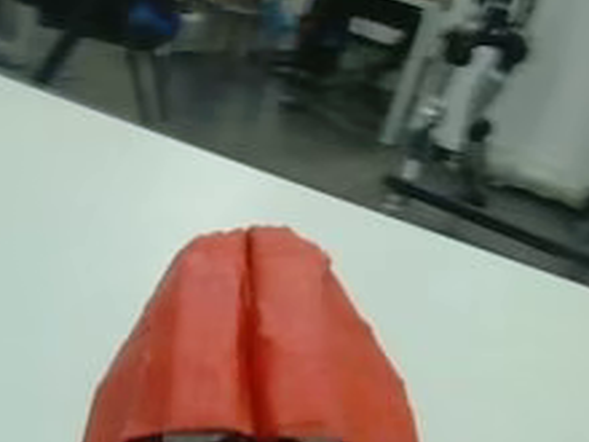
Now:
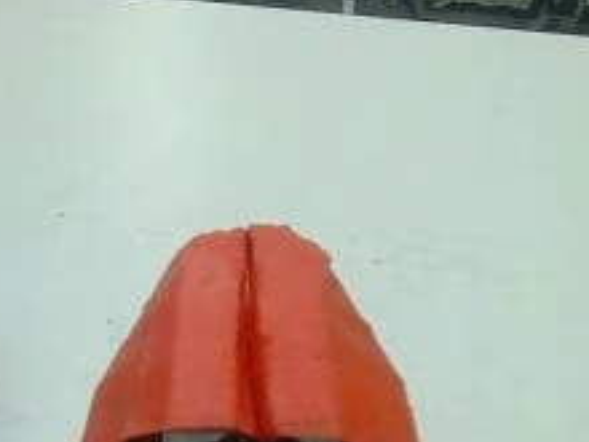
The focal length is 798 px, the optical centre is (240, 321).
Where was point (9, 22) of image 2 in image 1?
[97, 160]
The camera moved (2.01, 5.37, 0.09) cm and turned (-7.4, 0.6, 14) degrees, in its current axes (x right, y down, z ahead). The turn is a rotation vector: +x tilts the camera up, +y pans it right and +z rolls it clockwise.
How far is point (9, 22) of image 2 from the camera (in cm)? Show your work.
Same point in image 1: (97, 160)
Lens distortion: small
With the camera's turn undone = (97, 160) rotated by (7.4, -0.6, -14) degrees = (35, 92)
Disparity in y = 92 − 22 = 70 px
Pixels from centre = 92 − 321 = -229 px
Depth = (focal length × move down − pixels from centre × move ahead) ÷ disparity = (798 × 5.37 − (-229) × 0.09) ÷ 70 = (4285.26 − (-20.61)) ÷ 70 = 4305.87 ÷ 70 = 61.5 cm
